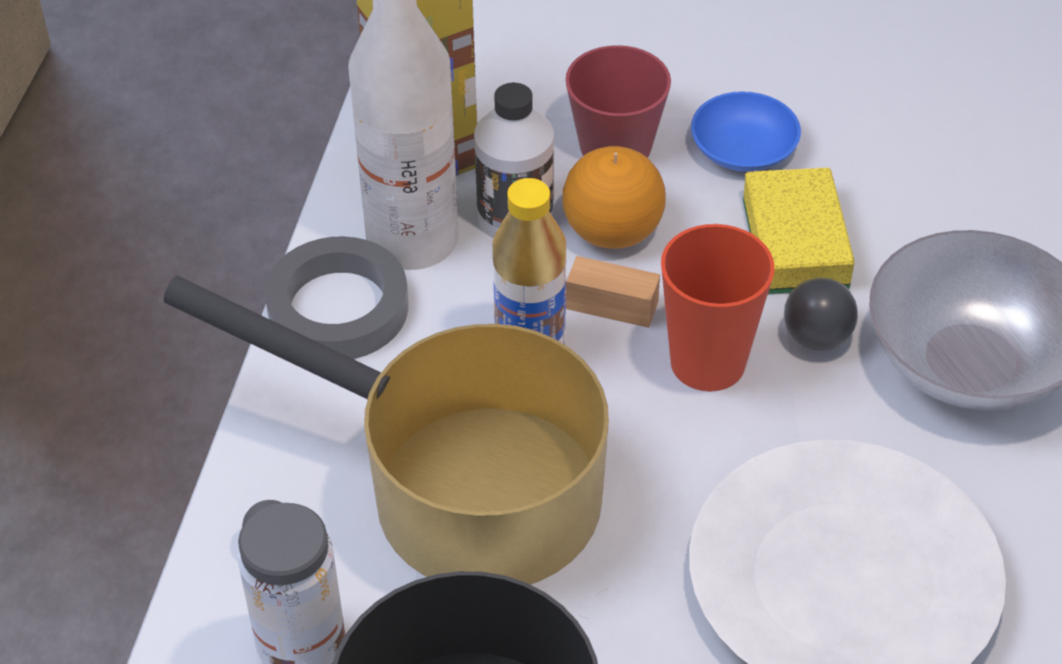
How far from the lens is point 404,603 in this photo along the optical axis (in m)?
1.257

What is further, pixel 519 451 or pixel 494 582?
pixel 519 451

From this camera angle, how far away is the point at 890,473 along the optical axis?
140.4 cm

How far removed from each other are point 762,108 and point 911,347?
0.924 feet

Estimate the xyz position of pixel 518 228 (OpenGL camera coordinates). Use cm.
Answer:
(-0.9, 7.4, -138.4)

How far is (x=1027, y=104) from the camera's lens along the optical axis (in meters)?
1.686

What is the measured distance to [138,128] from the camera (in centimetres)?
288.0

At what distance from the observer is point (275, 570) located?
1219 millimetres

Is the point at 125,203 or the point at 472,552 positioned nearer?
the point at 472,552

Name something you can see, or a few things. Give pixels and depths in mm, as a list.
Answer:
- pot (462, 438): 1441 mm

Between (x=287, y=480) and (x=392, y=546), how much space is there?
10.2cm

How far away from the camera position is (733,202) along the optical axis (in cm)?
160.9

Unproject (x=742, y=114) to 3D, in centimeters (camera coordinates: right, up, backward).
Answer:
(18.3, 18.7, -166.7)

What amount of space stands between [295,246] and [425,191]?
142 millimetres

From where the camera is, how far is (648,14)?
69.63 inches

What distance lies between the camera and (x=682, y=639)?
1.330 m

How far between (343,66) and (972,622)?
6.081ft
